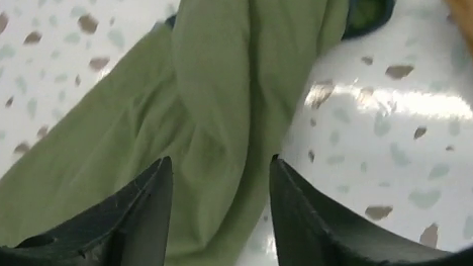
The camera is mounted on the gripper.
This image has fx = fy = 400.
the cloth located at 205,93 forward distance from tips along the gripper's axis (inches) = 4.3
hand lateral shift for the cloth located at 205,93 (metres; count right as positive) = -0.011
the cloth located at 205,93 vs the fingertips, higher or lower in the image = higher
